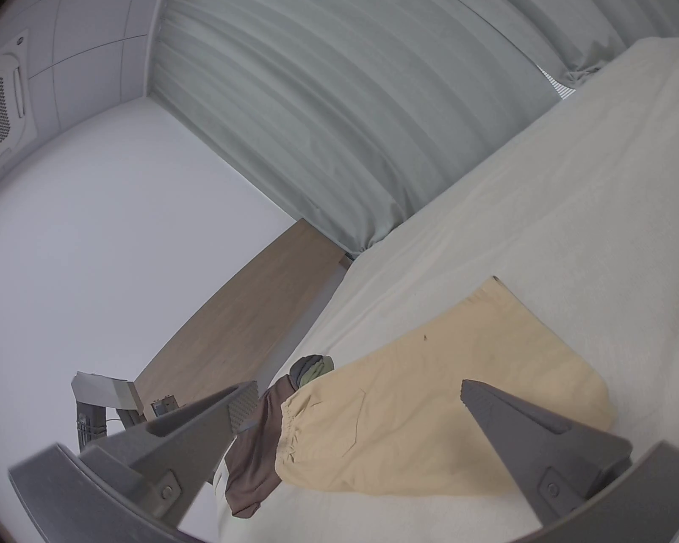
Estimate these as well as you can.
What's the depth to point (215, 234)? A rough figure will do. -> 1.2 meters
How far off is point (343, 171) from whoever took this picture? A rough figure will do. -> 1.2 meters
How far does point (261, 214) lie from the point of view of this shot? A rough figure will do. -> 1.4 meters
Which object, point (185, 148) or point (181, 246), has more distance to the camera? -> point (185, 148)
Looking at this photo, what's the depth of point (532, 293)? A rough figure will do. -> 0.2 meters
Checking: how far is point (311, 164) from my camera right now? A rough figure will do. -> 1.2 meters
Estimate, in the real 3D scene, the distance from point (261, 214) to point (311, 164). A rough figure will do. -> 0.5 meters
